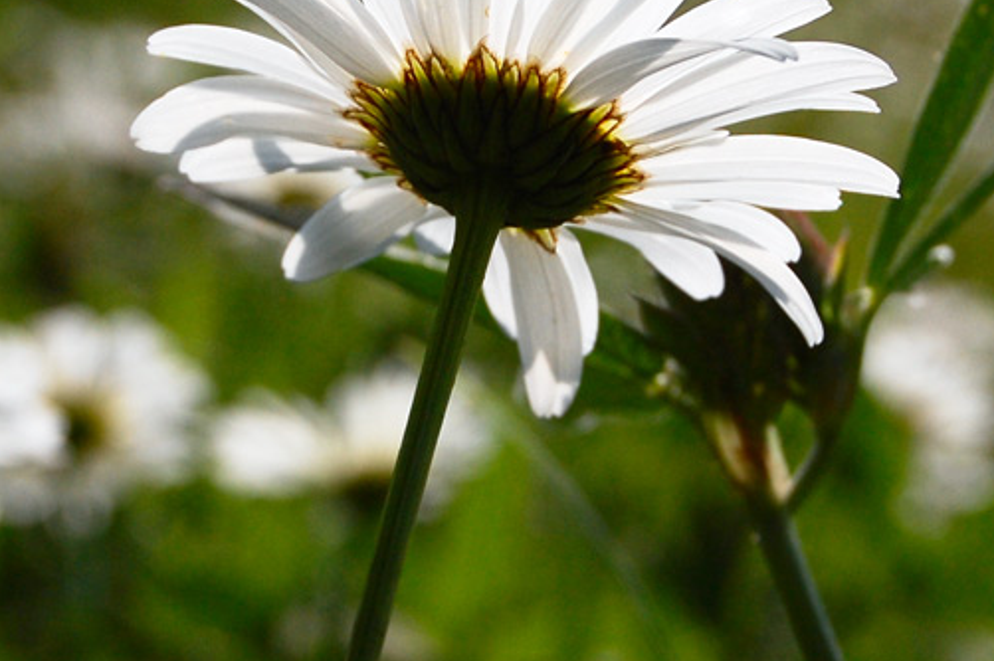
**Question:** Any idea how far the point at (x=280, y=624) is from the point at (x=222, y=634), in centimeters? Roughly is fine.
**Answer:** roughly 1 cm

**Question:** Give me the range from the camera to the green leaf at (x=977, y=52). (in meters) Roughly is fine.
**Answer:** 0.20 m or so.

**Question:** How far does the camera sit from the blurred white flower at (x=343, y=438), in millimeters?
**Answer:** The blurred white flower at (x=343, y=438) sits about 387 mm away.

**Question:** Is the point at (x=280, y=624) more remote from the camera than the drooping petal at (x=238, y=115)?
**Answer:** yes

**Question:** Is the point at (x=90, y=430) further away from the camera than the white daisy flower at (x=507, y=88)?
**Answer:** yes

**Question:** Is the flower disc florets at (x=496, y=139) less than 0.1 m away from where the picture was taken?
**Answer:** no

